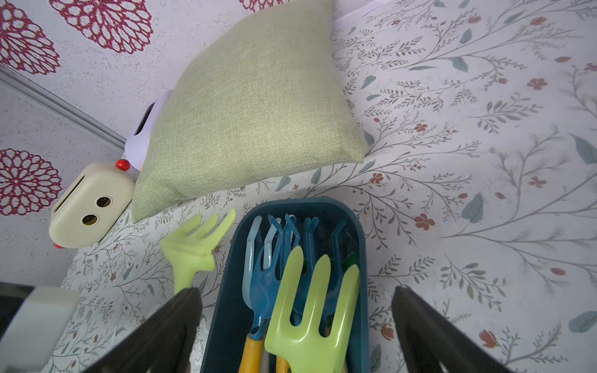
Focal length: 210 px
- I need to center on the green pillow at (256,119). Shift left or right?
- That's left.
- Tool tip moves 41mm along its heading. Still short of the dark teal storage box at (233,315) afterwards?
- Yes.
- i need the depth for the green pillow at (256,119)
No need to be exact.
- 274mm or so.
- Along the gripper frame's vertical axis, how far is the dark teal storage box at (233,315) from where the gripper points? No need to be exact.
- Nudge it 151mm down.
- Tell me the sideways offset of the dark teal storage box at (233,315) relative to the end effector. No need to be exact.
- 75mm to the left or so.
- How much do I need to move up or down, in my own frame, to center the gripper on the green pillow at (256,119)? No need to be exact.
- 34mm up relative to the gripper axis.
